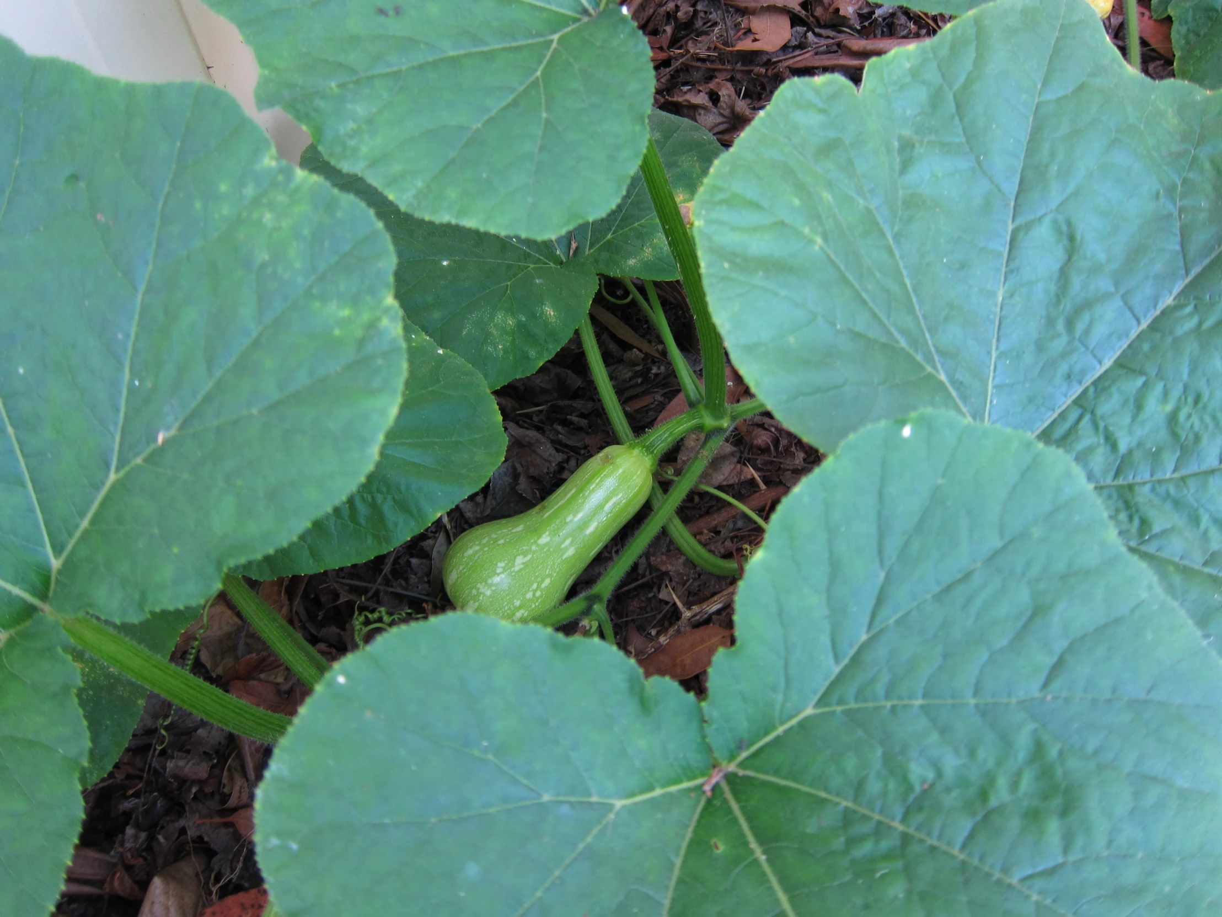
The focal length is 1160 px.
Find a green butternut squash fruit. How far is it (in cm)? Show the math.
Pixel: (546, 538)
Endpoints: (456, 604), (652, 462)
Span in the image = √((652 - 456)² + (604 - 462)²) = 242 px
Actual span ≈ 14.6 cm
Distance = focal length · actual span / span in the image = 1160 · 14.6 / 242 = 70.0 cm
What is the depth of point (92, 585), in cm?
47.9
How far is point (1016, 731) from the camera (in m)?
0.452
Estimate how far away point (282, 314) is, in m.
0.451
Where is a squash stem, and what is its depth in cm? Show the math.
Pixel: (687, 276)
Endpoints: (648, 139), (723, 414)
Span in the image = √((723 - 648)² + (414 - 139)²) = 285 px
Actual span ≈ 14.8 cm
Distance = focal length · actual span / span in the image = 1160 · 14.8 / 285 = 60.2 cm
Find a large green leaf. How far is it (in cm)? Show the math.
Pixel: (525, 273)
Endpoints: (401, 302), (720, 152)
Span in the image = √((720 - 401)² + (302 - 152)²) = 353 px
Actual span ≈ 20.8 cm
Distance = focal length · actual span / span in the image = 1160 · 20.8 / 353 = 68.4 cm
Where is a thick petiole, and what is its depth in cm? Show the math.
Pixel: (173, 681)
Endpoints: (59, 620), (279, 737)
Span in the image = √((279 - 59)² + (737 - 620)²) = 249 px
Actual span ≈ 11.0 cm
Distance = focal length · actual span / span in the image = 1160 · 11.0 / 249 = 51.2 cm
